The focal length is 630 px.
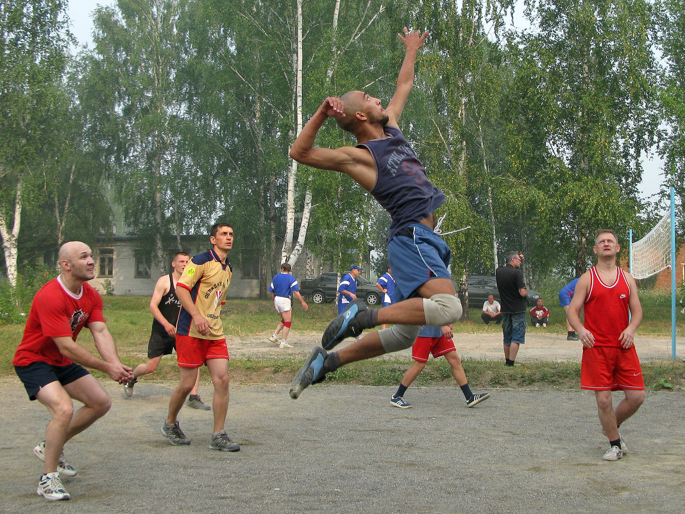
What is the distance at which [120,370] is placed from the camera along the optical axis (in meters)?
4.84

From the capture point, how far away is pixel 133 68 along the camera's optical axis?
40094mm

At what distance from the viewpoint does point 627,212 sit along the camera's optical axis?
80.5 ft

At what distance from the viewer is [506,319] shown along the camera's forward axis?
1142cm

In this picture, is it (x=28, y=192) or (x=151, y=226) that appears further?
(x=151, y=226)

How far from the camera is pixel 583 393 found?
9102 millimetres

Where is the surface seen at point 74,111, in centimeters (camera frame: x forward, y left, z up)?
(4106, 1758, 952)

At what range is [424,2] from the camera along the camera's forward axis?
26391mm

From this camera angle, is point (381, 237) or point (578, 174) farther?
point (381, 237)

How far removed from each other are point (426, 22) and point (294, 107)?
7.57m

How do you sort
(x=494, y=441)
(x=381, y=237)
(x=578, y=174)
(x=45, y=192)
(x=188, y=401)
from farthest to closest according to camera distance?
(x=381, y=237) → (x=45, y=192) → (x=578, y=174) → (x=188, y=401) → (x=494, y=441)

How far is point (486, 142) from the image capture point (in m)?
37.6

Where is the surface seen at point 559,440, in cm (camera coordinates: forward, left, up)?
(629, -218, -184)

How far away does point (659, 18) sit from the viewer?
3073cm

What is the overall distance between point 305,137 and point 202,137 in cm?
3342

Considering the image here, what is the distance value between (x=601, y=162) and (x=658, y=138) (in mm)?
4509

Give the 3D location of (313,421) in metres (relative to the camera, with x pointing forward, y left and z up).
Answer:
(7.25, 0.33, -1.91)

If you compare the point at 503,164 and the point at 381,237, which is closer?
the point at 503,164

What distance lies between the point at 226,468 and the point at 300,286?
32.8 metres

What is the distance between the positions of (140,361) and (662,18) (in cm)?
3057

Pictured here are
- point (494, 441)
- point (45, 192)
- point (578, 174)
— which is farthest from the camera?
point (45, 192)

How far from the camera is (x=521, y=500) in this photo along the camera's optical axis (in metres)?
4.33

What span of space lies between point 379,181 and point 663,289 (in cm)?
4690
